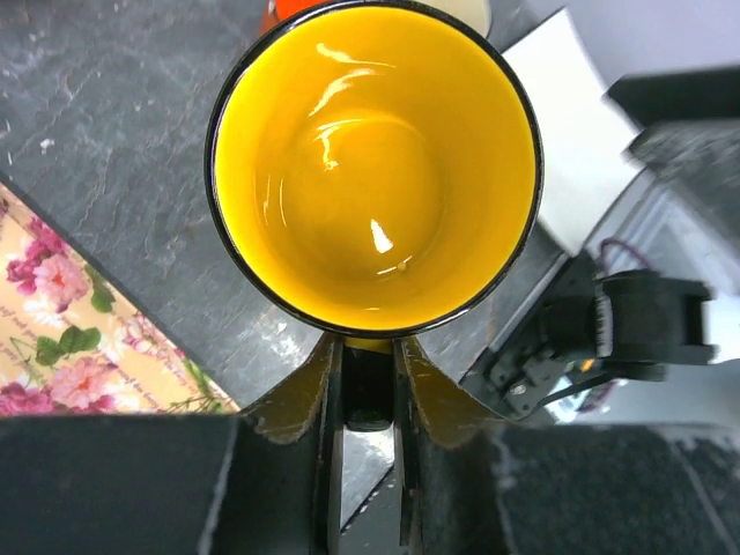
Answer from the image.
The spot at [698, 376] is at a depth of 0.571 m.
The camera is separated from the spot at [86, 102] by 0.314 m.
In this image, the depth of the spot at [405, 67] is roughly 0.131 m.
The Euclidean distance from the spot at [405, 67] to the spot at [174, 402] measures 0.276 m.
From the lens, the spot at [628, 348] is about 0.347 m away.
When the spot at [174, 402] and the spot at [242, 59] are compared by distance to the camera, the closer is the spot at [242, 59].
